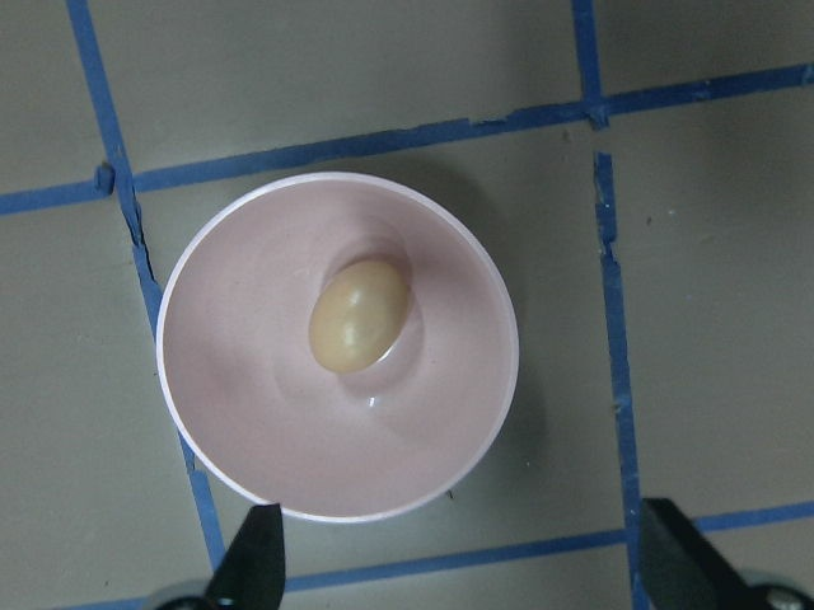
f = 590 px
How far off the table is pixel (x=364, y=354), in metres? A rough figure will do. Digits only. 0.04
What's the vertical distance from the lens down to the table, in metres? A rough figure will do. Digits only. 0.30
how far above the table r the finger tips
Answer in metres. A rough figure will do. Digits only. 0.16
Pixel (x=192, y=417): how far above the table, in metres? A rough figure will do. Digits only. 0.06
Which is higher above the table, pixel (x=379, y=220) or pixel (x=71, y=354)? pixel (x=379, y=220)
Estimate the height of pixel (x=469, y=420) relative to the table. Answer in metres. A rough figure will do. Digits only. 0.04
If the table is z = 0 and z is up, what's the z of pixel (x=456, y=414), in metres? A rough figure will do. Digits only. 0.03
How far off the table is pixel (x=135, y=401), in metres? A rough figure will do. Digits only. 0.00
